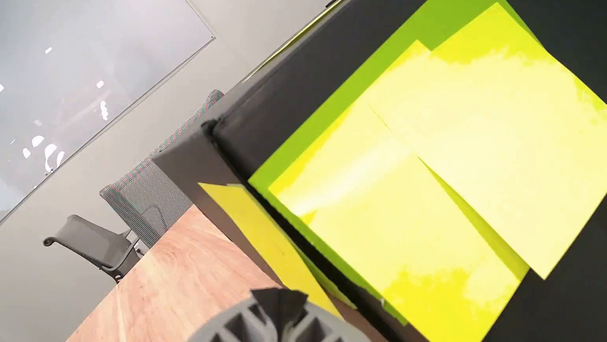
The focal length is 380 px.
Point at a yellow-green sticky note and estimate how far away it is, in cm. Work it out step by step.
Location: (501, 120)
Endpoints: (432, 51), (594, 209)
Size in the image = √((594 − 432)² + (209 − 51)²) = 226 px
Physical size ≈ 7.5 cm
Depth = focal length × physical size ÷ size in the image = 380 × 7.5 ÷ 226 = 12.6 cm
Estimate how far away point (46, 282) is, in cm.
233.1
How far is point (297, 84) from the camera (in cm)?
11.9
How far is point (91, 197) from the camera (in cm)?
244.9
